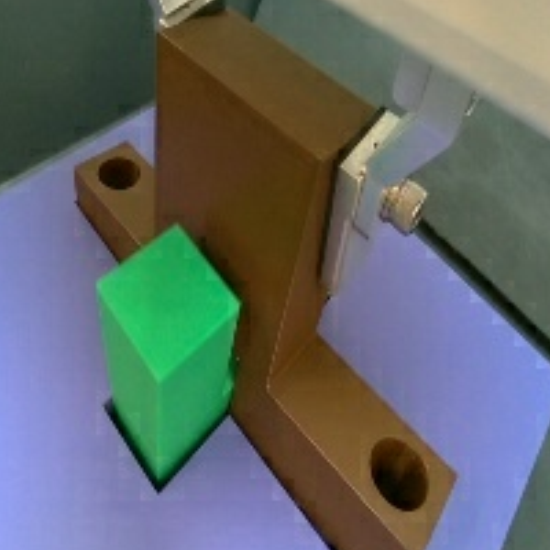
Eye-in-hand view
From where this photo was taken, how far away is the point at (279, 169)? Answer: Roughly 10.9cm.
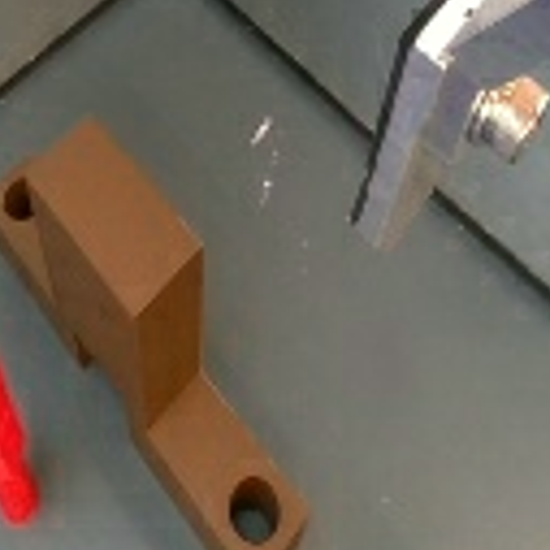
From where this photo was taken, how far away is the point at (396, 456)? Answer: Roughly 31.0cm.
